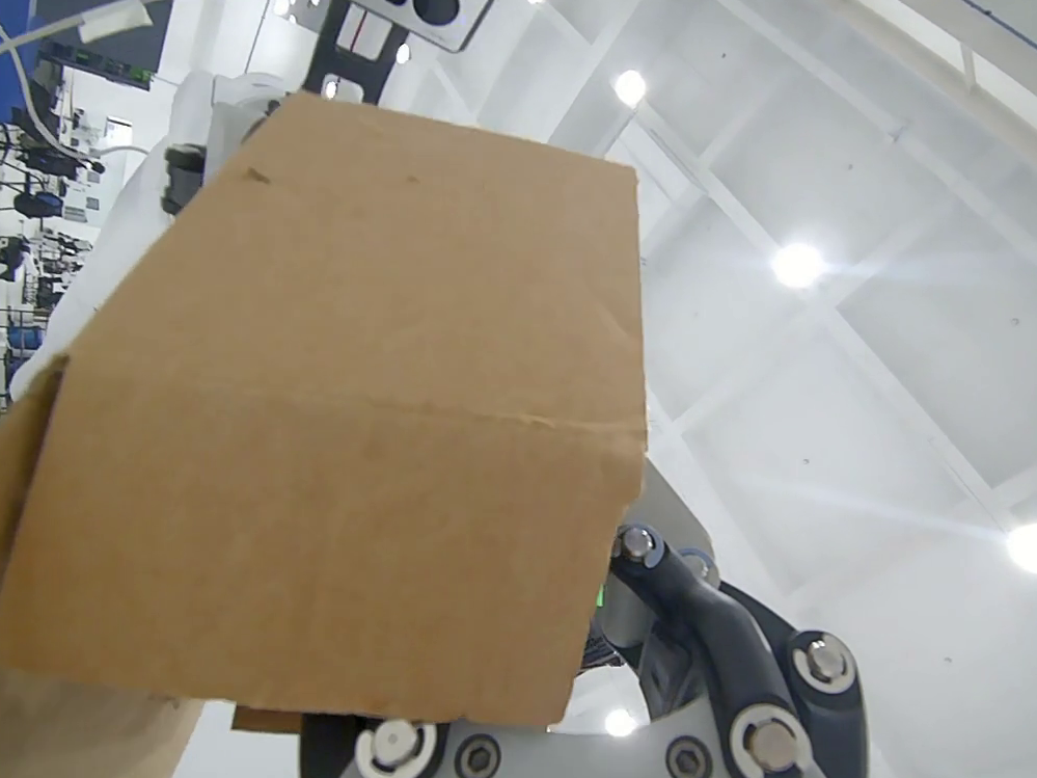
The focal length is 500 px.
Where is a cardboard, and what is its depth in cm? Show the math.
Position in the image: (343, 452)
Opposite edges: (68, 361), (640, 483)
Size in pixels = sqrt((640 - 68)^2 + (483 - 361)^2) = 585 px
Real size ≈ 7.8 cm
Distance from the camera = focal length * real size / size in pixels = 500 * 7.8 / 585 = 6.7 cm
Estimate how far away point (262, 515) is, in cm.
6.3
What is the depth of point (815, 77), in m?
4.572
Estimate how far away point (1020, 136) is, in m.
3.674
